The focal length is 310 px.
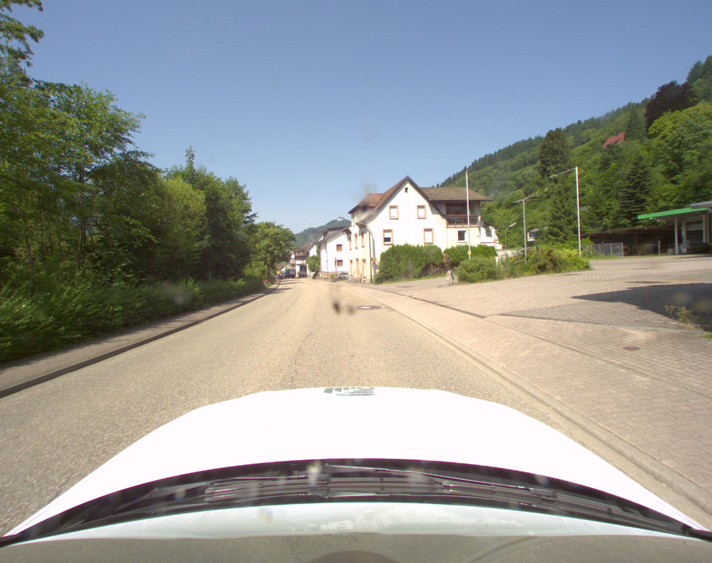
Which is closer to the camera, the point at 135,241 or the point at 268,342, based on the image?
the point at 268,342

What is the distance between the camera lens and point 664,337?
16.4 ft

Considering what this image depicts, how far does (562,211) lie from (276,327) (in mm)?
75468

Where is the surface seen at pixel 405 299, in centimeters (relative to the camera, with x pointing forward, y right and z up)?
(1469, 230, -82)

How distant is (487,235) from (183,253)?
4871 centimetres

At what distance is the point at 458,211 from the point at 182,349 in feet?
131

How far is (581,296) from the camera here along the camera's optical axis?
32.2 feet

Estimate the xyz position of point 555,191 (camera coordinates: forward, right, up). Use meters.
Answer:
(68.06, 42.95, 19.18)

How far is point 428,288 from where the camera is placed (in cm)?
1912

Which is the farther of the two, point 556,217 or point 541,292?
point 556,217

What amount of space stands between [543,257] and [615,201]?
190 ft

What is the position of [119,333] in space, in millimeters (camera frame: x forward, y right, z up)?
(8579, -6619, -1418)

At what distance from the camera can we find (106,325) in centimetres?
832

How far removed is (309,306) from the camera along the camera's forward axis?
1360 centimetres

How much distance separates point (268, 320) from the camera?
10.3m

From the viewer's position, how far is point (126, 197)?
11690 mm

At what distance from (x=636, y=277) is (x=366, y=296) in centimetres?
1260

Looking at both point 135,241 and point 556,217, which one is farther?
point 556,217

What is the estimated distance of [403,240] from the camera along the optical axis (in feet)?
118

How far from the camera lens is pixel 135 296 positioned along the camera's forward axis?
10062 millimetres

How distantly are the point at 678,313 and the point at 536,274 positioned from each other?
572 inches

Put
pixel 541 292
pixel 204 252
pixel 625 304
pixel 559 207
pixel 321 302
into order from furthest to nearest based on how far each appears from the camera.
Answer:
pixel 559 207 > pixel 204 252 > pixel 321 302 > pixel 541 292 > pixel 625 304

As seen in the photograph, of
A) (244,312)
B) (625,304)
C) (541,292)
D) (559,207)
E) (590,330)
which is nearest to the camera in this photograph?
(590,330)
